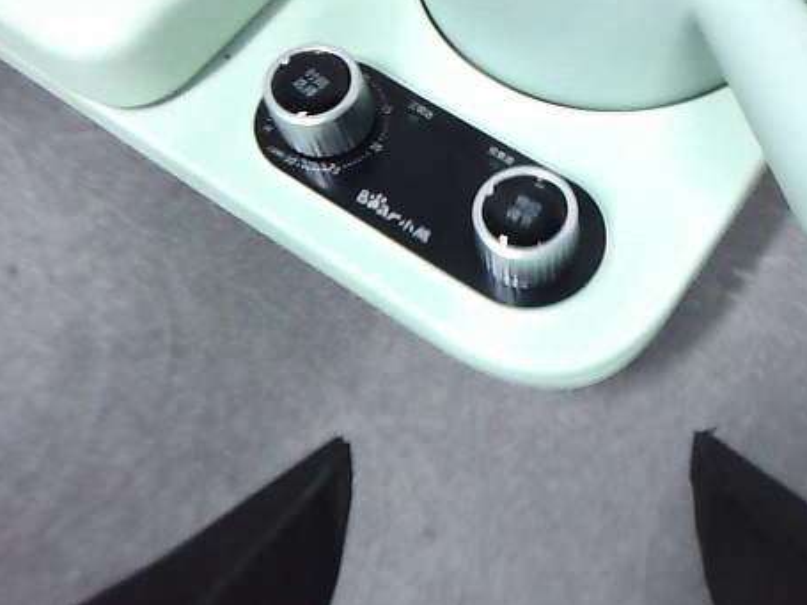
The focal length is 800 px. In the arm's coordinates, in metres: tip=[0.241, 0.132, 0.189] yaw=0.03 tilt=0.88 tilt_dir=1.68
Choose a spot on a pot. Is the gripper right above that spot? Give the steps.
Pot: pixel (600, 6)
Spot straight below the gripper: (560, 597)
Gap right in the picture ≈ 0.019 m
Gap up in the picture ≈ 0.145 m
Picture right, in the arm's axes = (cos(yaw), sin(yaw)) = (cos(0.03), sin(0.03)) = (1.000, 0.030)
Picture up, in the arm's axes = (-sin(yaw), cos(yaw)) = (-0.030, 1.000)
Move = gap right × picture right + gap up × picture up = 0.019 × (1.000, 0.030) + 0.145 × (-0.030, 1.000) = (0.015, 0.146) m
Target = tip + move = (0.241, 0.132) + (0.015, 0.146) = (0.256, 0.278) m
Distance to move = √(0.015² + 0.146²) = 0.147 m
Lined up (within 0.02 m)? 0.147 ≥ 0.02, so no
